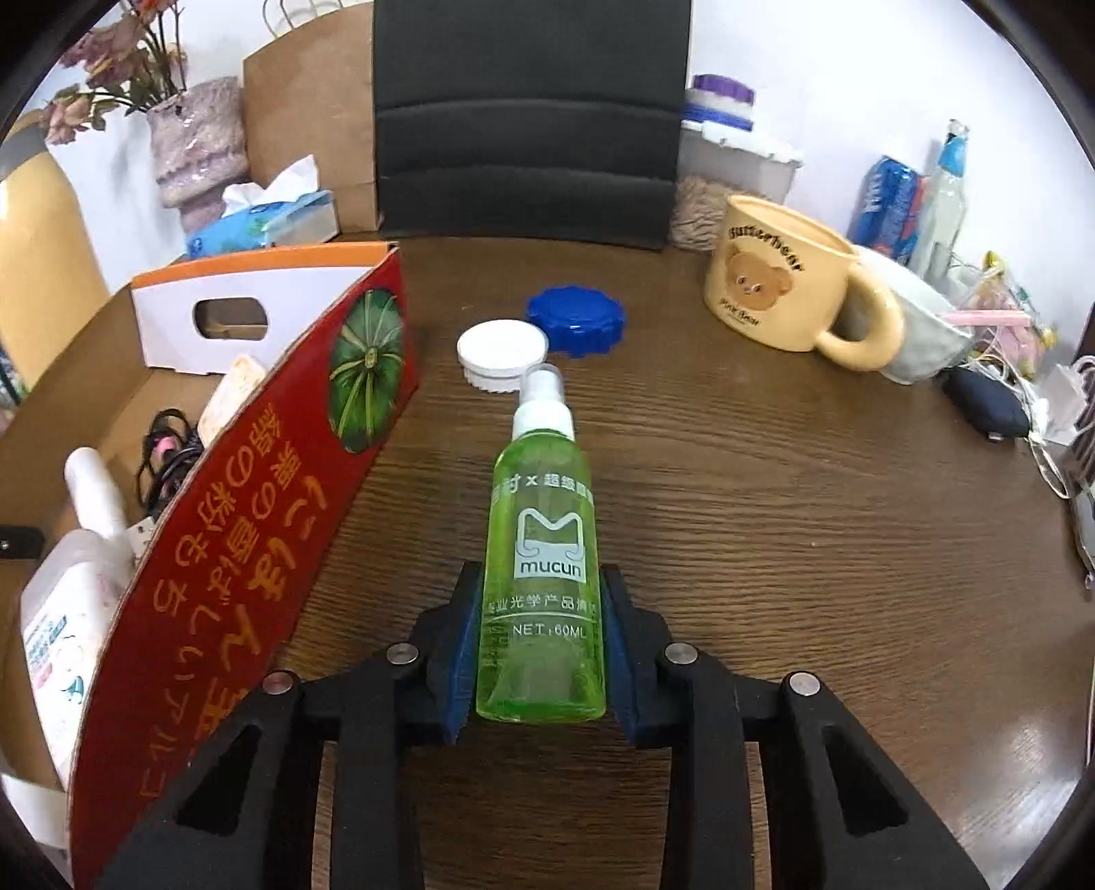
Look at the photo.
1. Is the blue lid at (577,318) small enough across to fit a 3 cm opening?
no
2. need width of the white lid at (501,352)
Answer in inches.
1.5 in, roughly.
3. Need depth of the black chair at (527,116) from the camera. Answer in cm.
That's 24.1 cm.
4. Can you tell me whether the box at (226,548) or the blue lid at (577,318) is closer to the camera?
The box is closest.
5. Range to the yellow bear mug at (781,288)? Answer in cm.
19.9 cm or so.
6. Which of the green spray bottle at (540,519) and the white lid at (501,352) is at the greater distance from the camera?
The white lid, by depth.
